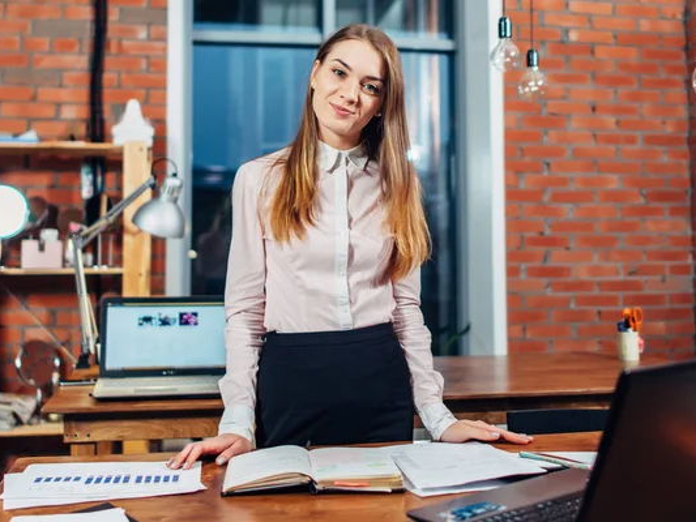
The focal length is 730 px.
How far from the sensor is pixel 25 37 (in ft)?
10.6

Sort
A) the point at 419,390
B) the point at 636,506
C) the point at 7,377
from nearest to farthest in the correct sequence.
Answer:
the point at 636,506 < the point at 419,390 < the point at 7,377

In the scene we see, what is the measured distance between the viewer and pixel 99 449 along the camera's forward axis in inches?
84.7

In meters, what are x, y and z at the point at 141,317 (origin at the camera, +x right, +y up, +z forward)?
(-0.64, -0.18, 2.26)

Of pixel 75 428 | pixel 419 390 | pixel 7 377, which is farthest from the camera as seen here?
pixel 7 377

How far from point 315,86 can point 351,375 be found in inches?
24.5

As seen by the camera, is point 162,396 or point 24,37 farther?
point 24,37

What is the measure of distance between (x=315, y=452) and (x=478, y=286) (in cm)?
240

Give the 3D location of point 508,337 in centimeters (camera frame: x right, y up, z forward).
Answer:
(78, -37, 354)

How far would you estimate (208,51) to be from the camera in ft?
11.9

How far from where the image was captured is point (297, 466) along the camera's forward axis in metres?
1.14

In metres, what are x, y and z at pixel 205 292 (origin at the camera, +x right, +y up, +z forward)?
(-0.69, -0.16, 3.53)

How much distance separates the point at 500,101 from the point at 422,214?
2.11 m

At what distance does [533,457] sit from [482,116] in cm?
255

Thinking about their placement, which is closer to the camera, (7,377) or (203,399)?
(203,399)

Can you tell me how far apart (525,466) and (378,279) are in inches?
21.8

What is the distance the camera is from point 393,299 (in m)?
1.64

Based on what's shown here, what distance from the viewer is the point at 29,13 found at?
10.6 ft

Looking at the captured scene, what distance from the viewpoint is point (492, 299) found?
352 centimetres

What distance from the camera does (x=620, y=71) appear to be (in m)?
3.64

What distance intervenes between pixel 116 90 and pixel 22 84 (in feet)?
1.33

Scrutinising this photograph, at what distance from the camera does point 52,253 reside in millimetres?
2997

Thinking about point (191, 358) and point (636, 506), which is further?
point (191, 358)
